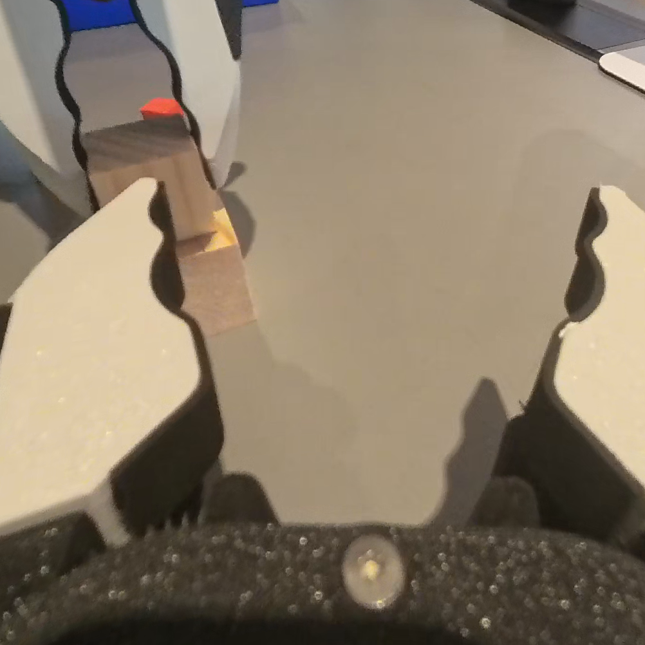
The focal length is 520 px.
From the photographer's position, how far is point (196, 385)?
0.251 ft

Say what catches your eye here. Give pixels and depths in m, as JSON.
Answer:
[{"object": "larger cube", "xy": [220, 293], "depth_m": 0.237}, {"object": "held cube", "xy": [136, 159], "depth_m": 0.190}]

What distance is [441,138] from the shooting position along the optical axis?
347mm

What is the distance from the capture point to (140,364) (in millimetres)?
80

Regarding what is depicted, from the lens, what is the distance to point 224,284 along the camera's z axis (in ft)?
0.768

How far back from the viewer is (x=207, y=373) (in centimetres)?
7.9

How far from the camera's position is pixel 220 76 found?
0.621ft

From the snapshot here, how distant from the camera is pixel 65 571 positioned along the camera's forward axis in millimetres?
62

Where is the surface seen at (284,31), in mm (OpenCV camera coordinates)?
(-39, -311, 500)

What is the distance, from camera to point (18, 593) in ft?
0.199

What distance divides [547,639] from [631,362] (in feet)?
0.134

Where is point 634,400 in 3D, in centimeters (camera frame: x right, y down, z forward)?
(4.3, 0.9, 7.0)
